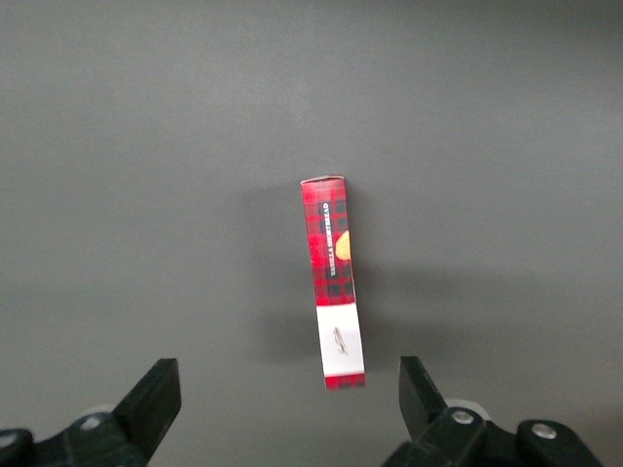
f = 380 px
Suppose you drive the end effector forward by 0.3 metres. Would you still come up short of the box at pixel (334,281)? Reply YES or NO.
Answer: NO.
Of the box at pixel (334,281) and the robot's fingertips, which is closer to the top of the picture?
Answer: The box at pixel (334,281).
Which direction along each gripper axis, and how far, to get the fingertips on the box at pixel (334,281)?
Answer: Right by 0.033 metres / down by 0.022 metres / forward by 0.200 metres.
